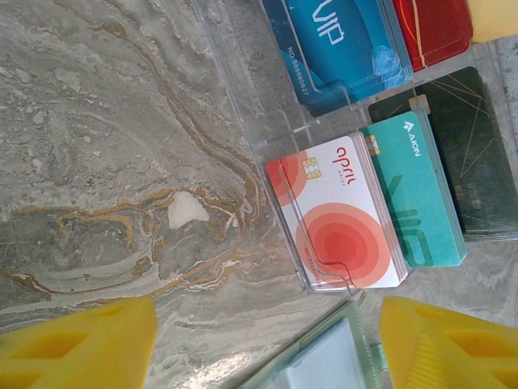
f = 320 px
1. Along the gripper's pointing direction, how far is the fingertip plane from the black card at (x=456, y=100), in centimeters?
8.8 centimeters
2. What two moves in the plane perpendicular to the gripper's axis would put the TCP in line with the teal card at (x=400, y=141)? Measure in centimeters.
right 6.5 centimeters, up 2.9 centimeters
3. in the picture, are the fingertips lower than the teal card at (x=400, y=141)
yes
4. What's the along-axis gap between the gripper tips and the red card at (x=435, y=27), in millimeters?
96 millimeters
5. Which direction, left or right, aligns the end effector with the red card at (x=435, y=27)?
right
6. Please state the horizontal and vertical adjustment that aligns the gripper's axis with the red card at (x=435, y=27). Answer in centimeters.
right 7.7 centimeters, up 7.9 centimeters
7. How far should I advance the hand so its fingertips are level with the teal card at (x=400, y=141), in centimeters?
8.2 centimeters
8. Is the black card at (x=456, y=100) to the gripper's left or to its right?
right
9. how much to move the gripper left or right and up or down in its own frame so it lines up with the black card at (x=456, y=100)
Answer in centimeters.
right 9.0 centimeters, up 4.7 centimeters
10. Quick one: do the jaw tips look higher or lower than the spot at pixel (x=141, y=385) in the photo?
higher
